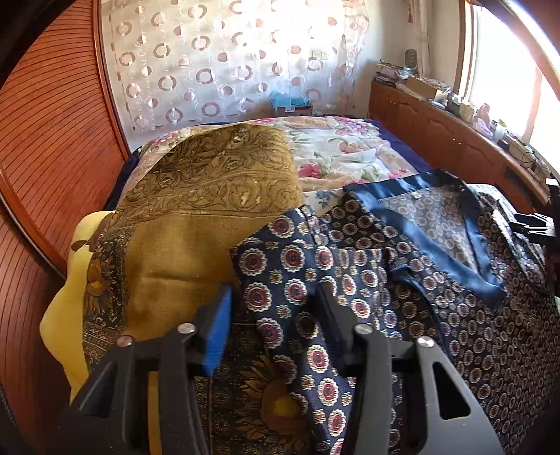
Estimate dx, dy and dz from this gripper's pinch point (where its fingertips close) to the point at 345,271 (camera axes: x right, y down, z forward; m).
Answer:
(0.054, -0.007, 0.026)

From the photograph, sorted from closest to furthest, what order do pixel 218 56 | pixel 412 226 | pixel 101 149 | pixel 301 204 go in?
pixel 301 204, pixel 412 226, pixel 101 149, pixel 218 56

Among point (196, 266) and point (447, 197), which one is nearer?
point (196, 266)

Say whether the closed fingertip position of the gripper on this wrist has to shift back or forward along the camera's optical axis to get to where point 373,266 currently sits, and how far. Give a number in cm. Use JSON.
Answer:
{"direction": "forward", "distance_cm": 4.6}

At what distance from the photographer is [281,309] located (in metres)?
0.101

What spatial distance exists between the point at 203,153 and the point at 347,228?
0.162m

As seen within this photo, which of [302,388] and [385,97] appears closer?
[302,388]

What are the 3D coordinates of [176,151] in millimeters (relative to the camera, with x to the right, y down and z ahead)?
(-98, -84, 187)

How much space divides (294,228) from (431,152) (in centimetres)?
170.0

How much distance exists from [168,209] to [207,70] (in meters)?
1.795

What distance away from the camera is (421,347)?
0.058 meters

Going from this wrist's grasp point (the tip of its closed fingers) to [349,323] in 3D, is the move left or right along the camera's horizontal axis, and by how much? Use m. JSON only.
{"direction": "right", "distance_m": 0.030}

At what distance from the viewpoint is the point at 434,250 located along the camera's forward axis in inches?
7.73

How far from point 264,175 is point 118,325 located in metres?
0.147

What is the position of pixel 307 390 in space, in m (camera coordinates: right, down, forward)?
(0.015, 0.073, 0.081)

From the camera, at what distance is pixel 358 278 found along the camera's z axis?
0.161 m

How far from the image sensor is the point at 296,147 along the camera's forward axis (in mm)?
905

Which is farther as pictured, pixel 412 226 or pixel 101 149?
pixel 101 149

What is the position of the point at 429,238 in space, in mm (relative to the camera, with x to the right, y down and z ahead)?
(181, 4, 205)

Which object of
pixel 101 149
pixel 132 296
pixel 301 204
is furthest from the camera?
pixel 101 149

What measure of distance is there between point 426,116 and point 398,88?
40.8cm

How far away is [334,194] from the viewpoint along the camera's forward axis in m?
0.249

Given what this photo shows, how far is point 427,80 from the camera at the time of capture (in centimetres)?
109.1

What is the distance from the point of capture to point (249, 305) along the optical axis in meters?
0.100

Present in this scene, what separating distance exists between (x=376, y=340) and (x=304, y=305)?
46 mm

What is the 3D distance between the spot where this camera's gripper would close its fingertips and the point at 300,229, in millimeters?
42

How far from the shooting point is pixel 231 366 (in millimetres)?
92
